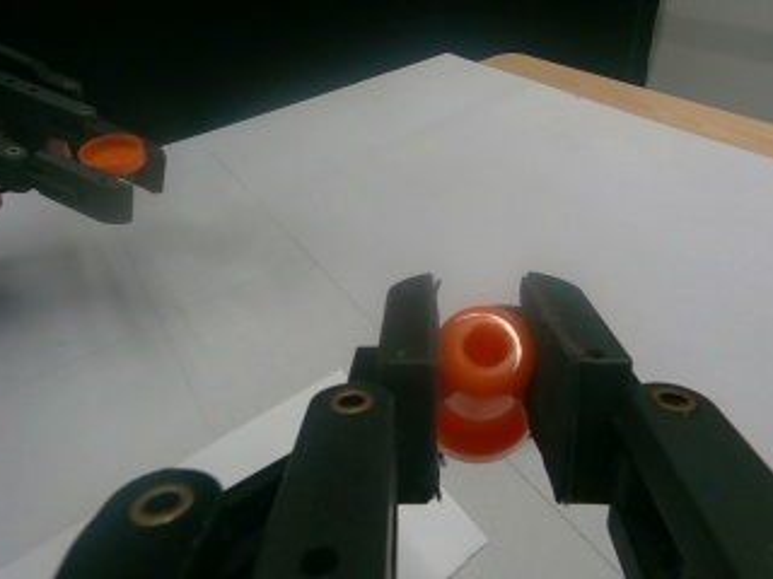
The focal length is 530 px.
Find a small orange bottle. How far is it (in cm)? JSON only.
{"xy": [486, 367], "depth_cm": 9.1}
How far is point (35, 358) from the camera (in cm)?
27.9
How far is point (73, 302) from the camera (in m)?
0.313
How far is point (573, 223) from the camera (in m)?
0.329
